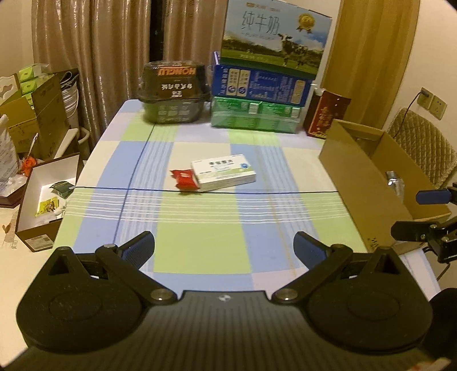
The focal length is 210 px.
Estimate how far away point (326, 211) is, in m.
0.421
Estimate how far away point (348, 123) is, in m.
0.479
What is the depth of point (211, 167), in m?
0.440
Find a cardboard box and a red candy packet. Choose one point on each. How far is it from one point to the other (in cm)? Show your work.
Cardboard box: pixel (357, 155), depth ≈ 39.0 cm
Red candy packet: pixel (184, 177), depth ≈ 41.0 cm
Offset across the image ≈ 36.6 cm
Depth offset = 41.0 − 39.0 = 2.0 cm
Total distance = √(offset across the image² + depth offset²) = √(36.6² + 2.0²) = 36.7 cm
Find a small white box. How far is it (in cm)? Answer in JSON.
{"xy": [216, 173], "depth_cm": 43.0}
